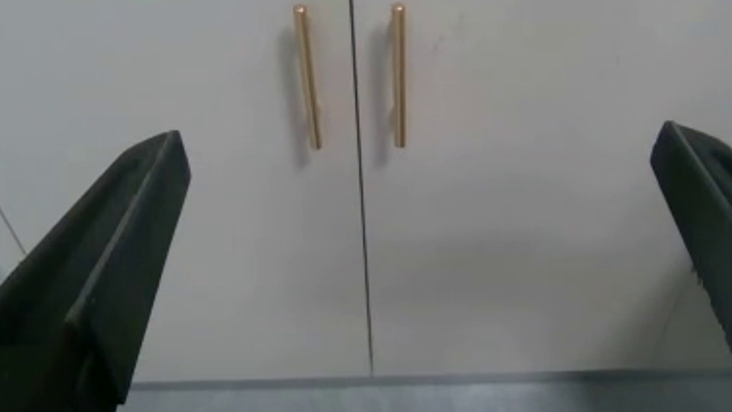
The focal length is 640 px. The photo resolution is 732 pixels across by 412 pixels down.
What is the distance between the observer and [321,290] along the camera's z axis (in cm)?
78.3

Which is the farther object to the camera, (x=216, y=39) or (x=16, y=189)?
(x=16, y=189)

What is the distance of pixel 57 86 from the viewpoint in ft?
1.890

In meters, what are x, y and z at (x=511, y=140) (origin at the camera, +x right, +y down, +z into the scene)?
(0.142, -0.064, 0.621)

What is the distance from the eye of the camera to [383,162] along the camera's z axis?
64.1cm

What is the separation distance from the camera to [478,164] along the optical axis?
642mm

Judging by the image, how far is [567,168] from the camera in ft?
2.123

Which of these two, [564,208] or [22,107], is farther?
[564,208]

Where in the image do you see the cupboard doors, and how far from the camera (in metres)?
[348, 111], 0.595 metres

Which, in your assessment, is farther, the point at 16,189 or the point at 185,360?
the point at 185,360

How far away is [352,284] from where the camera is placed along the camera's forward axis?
0.777 meters

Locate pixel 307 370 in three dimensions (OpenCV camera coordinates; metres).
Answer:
(-0.083, 0.229, 0.905)

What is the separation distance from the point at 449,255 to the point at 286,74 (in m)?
0.299

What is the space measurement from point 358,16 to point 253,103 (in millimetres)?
133

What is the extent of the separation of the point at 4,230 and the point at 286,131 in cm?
35.3

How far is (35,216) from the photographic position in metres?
0.694

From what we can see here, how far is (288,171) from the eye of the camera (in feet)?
2.128

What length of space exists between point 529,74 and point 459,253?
247 mm
